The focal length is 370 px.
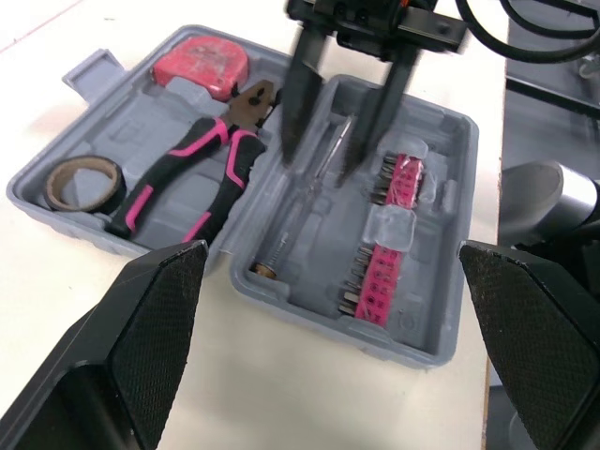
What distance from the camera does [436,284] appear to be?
0.21 meters

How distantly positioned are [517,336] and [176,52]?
0.28 m

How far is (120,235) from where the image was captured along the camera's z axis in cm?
19.5

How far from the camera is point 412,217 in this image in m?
0.22

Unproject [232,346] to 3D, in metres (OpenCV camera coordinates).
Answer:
(-0.034, 0.059, 0.178)

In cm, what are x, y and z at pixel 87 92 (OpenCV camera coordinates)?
(-13.7, -8.4, 23.5)

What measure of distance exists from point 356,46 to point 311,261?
116mm

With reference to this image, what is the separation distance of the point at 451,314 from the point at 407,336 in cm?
2.5

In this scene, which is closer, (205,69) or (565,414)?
(565,414)

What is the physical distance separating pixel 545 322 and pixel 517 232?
366 mm

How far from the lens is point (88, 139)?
0.23 m

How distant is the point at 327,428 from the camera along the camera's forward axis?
0.544 ft

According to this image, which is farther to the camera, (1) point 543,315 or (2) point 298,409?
(2) point 298,409

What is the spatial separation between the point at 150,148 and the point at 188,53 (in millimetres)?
91

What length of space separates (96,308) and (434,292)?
18.2 centimetres

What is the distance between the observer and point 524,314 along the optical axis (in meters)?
0.07

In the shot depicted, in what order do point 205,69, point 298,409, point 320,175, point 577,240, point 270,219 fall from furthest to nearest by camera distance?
point 577,240 → point 205,69 → point 320,175 → point 270,219 → point 298,409

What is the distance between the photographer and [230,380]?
17.1 cm

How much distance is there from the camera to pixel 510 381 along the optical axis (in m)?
0.08

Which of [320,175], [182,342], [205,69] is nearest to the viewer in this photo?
[182,342]

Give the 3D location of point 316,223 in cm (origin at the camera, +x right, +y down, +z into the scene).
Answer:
(0.9, 0.0, 22.1)

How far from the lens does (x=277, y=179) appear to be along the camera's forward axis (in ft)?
0.73

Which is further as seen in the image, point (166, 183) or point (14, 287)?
point (166, 183)
